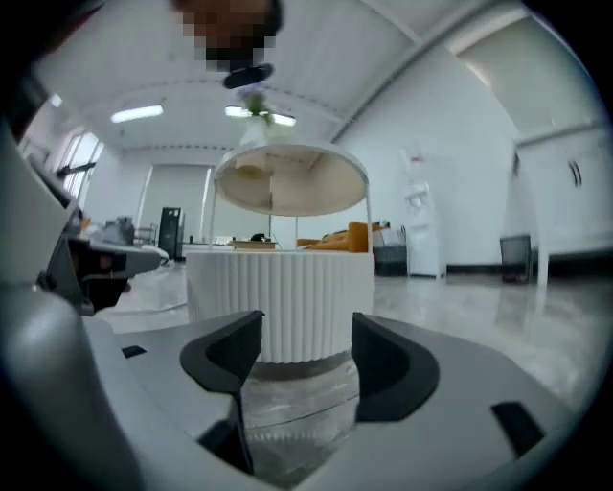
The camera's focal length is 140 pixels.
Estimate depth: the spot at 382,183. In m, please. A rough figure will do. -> about 1.8 m
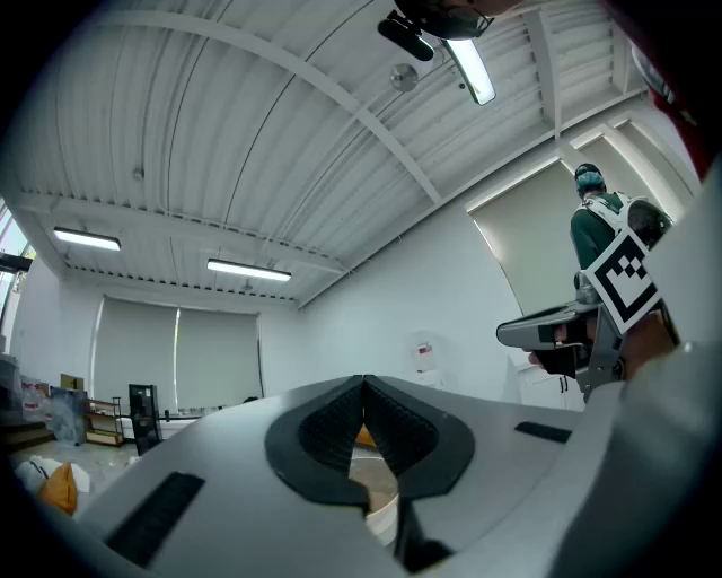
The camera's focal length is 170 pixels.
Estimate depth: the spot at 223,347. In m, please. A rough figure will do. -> about 2.8 m
